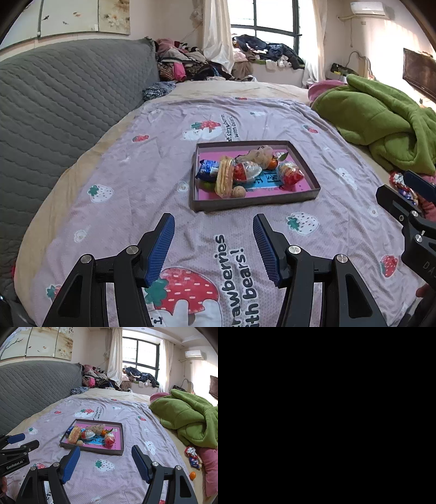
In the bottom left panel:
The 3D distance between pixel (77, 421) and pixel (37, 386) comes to 64.6 centimeters.
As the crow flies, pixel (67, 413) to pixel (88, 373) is 154.1 centimeters.
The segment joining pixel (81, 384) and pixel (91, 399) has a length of 96.5 centimeters.
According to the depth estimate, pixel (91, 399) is 99.6 centimeters from the camera.
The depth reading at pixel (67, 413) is 65.1 centimeters.
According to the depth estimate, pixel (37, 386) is 65.4 centimeters from the camera.
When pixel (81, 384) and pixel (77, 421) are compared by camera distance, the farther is pixel (81, 384).
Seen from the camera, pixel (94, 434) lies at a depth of 41.0 centimeters.
